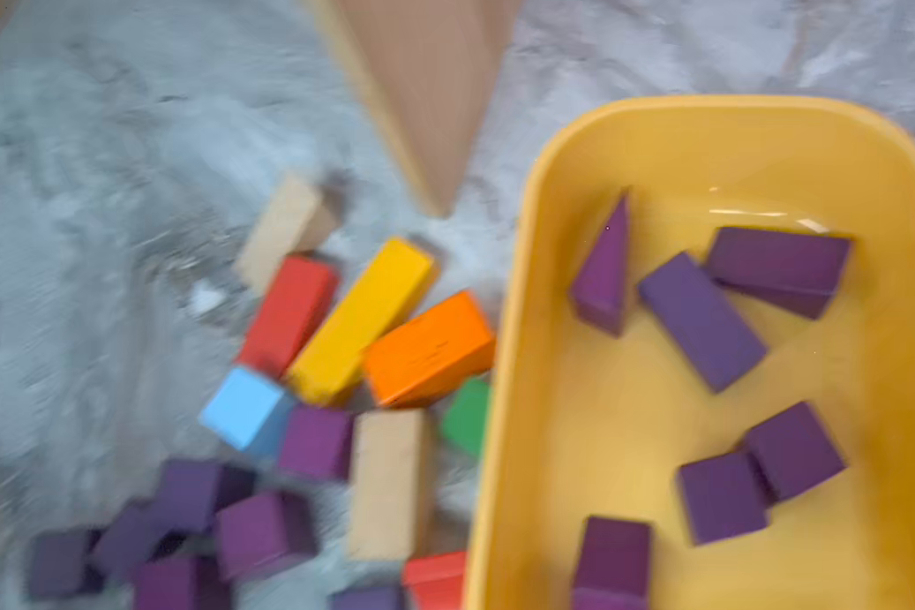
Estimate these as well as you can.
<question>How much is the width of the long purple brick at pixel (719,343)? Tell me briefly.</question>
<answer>About 1.2 inches, judging by the image.</answer>
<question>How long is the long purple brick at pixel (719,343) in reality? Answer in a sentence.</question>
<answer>I make the long purple brick at pixel (719,343) about 2.4 inches.</answer>
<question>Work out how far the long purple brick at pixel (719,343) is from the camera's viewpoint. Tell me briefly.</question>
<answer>10.6 inches, roughly.</answer>
